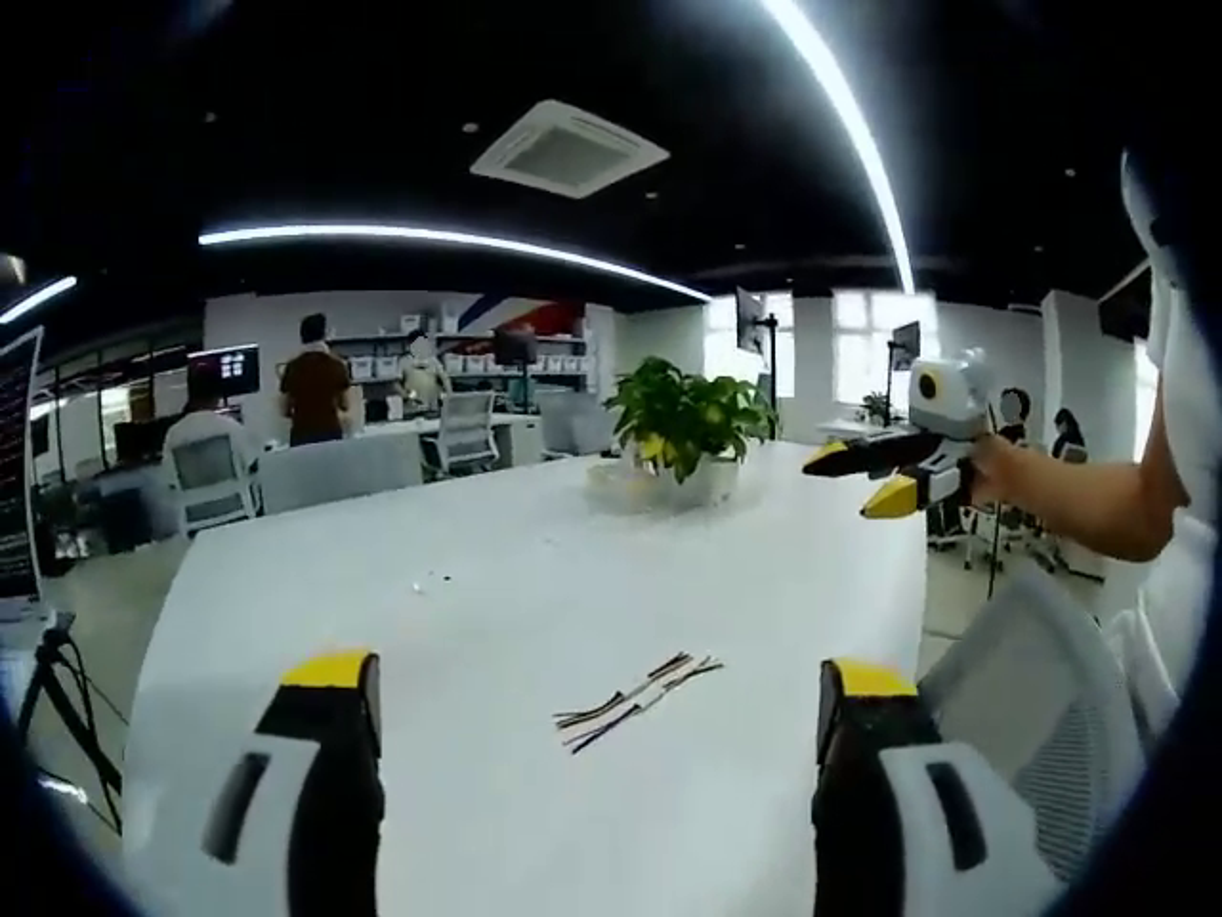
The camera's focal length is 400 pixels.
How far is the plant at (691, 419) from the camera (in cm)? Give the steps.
Actual span ≈ 32.6 cm
Edges: (622, 378), (745, 451)
Span in pixels = √((745 − 622)² + (451 − 378)²) = 143 px
Distance = focal length × actual span ÷ span in pixels = 400 × 32.6 ÷ 143 = 91.2 cm
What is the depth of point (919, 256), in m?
3.06
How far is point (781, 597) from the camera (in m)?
0.50
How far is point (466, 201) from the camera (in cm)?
304.3
